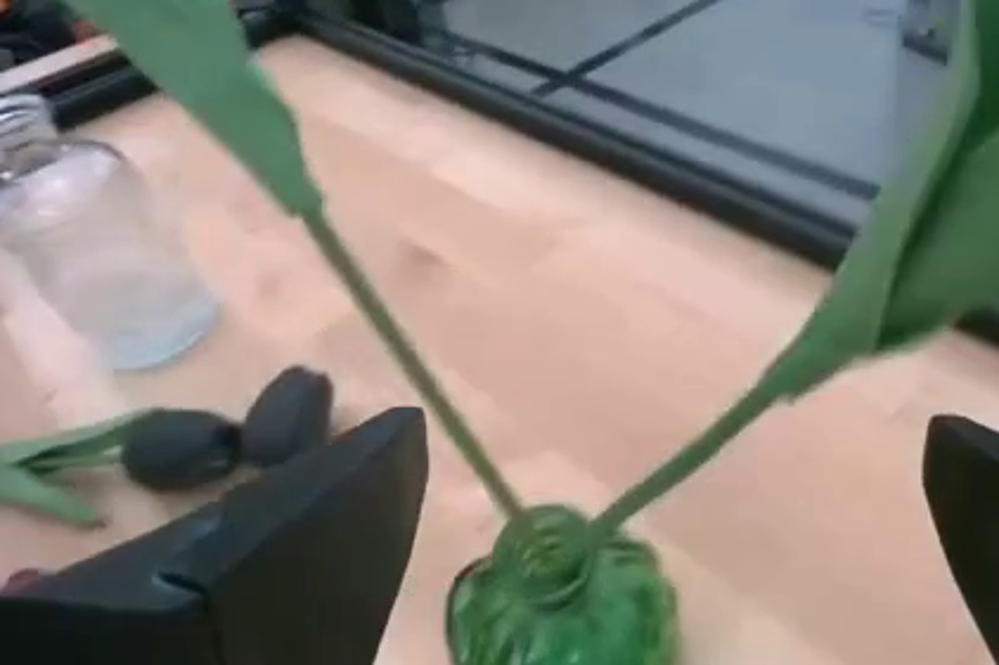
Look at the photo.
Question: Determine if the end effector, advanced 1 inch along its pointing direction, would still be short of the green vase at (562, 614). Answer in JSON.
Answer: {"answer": true}

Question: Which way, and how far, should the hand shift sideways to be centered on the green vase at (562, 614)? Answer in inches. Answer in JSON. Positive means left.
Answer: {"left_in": 0.9}

